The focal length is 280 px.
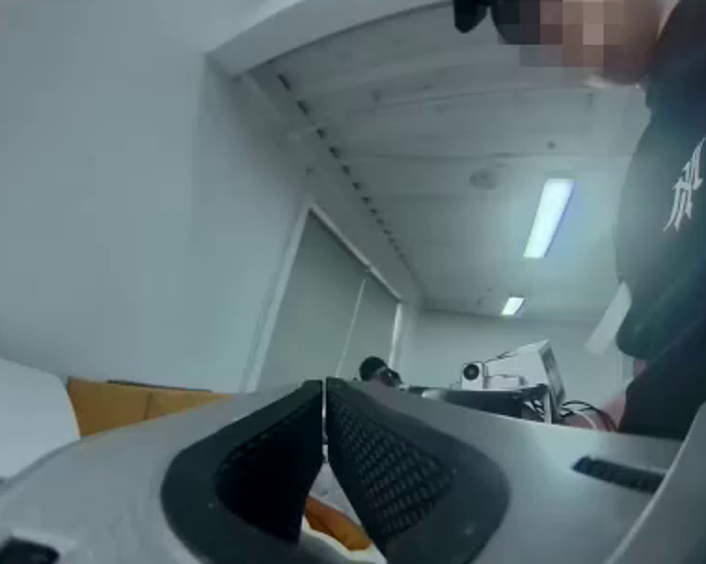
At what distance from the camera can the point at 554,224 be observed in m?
1.902

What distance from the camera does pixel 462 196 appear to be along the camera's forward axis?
7.924 ft

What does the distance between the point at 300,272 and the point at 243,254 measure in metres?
0.907

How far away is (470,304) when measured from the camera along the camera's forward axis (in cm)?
543.4

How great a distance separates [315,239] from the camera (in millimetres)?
2664

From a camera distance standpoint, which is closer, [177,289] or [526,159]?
[177,289]

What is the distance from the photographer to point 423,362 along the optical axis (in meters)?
5.586

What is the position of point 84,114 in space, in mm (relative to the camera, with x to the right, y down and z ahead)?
(-1061, -649, 689)

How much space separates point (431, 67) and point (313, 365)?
9.114 feet

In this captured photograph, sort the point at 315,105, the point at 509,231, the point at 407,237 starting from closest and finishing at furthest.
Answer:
the point at 315,105 → the point at 509,231 → the point at 407,237

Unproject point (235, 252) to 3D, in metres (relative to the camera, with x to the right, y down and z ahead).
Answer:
(-0.699, -0.169, 1.575)

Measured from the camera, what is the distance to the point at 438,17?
3.341 feet

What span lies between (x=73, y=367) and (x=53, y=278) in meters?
0.392

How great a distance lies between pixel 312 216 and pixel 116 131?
1.826 metres

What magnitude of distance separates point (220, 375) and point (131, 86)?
165.4cm

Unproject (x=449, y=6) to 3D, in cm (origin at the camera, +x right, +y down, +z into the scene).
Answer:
(52.1, -127.4, 95.0)

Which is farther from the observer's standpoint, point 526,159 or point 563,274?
point 563,274

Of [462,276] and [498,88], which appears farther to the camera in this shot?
[462,276]

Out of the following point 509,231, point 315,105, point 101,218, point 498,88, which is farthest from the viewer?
point 509,231

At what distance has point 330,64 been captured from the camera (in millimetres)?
1384

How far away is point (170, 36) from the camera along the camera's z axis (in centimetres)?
89.1

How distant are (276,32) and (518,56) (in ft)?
4.134

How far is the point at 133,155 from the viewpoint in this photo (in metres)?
0.925
